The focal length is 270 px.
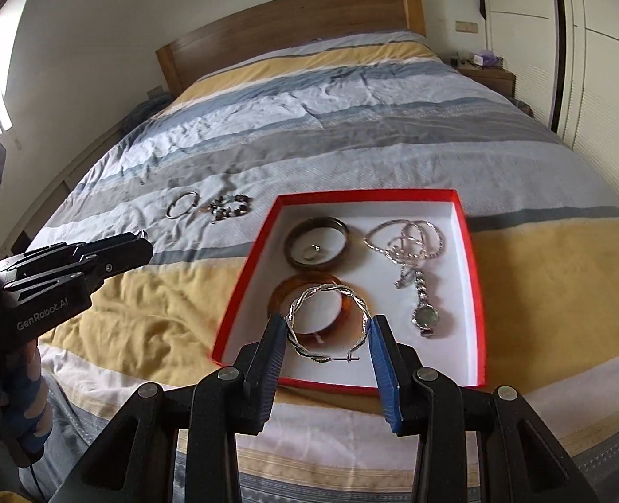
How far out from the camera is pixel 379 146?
16.12 inches

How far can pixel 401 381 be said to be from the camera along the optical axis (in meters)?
0.07

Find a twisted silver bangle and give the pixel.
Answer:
(297, 305)

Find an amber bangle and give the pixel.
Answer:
[277, 294]

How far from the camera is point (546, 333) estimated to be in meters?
0.16

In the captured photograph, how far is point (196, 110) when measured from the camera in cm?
107.6

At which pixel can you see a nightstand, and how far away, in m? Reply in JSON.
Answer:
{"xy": [488, 72], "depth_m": 1.087}

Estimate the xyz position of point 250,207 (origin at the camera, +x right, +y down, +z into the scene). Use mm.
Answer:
(-85, -63, 384)

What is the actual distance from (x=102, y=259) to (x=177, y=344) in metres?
0.16

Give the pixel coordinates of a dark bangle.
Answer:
(319, 222)

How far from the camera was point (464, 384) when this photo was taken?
0.547 feet

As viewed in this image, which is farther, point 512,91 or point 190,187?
point 512,91

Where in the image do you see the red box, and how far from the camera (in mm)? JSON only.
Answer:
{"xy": [242, 301], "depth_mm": 245}

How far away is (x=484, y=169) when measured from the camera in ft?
1.03

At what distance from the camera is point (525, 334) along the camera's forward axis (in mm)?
169

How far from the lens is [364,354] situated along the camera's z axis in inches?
8.27

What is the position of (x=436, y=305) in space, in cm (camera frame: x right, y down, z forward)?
(11.1, 4.8, 22.0)

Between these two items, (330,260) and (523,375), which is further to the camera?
(330,260)

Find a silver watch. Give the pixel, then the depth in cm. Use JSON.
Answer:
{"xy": [426, 318], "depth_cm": 20.9}

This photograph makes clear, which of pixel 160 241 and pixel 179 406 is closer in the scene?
pixel 179 406

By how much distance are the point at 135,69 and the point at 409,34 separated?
201.2 centimetres

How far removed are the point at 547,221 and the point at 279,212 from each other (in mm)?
325

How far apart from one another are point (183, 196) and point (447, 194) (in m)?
0.44
